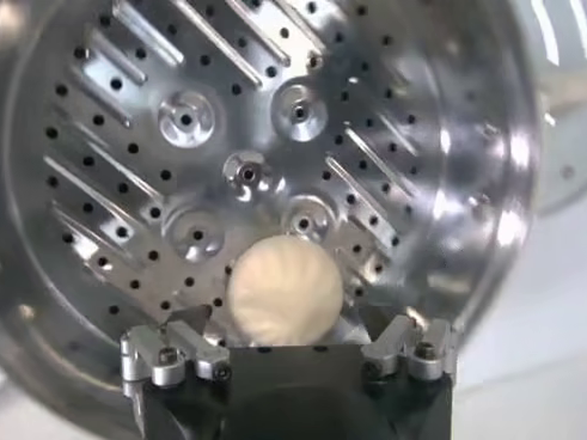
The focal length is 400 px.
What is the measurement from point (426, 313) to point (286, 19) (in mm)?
207

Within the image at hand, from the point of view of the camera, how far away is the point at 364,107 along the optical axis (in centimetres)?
26.6

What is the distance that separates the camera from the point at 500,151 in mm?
231

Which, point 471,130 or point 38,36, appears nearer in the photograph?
point 38,36

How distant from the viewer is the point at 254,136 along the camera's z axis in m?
0.252

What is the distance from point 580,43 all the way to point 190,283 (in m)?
0.512

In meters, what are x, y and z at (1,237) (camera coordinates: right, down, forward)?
(-0.156, 0.009, 0.201)

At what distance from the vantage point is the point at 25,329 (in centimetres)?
19.3

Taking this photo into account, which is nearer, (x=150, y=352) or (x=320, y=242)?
(x=150, y=352)

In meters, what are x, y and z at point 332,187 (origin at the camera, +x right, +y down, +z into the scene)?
(0.027, -0.022, 0.272)

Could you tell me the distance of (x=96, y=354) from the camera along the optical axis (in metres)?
0.234

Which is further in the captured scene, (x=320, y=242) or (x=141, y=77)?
(x=320, y=242)

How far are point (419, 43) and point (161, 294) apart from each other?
0.233 m

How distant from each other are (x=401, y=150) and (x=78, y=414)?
0.814ft

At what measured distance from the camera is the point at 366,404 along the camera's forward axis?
0.444 feet

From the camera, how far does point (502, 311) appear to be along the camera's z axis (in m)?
0.527

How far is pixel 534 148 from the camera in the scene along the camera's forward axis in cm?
21.2
